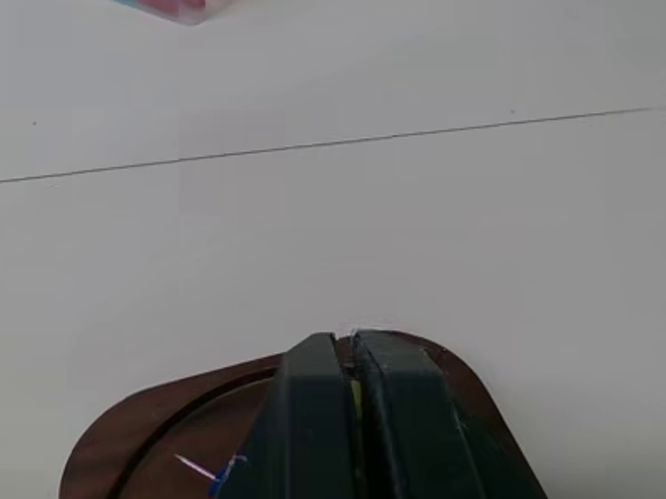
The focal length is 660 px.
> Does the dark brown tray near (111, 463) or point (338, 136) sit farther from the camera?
point (338, 136)
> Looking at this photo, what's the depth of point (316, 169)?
about 22.2 cm
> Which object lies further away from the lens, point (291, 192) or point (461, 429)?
point (291, 192)
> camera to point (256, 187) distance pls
about 21.6 cm
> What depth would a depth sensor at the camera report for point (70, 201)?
about 20.9 cm
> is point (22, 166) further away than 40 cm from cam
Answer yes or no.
no
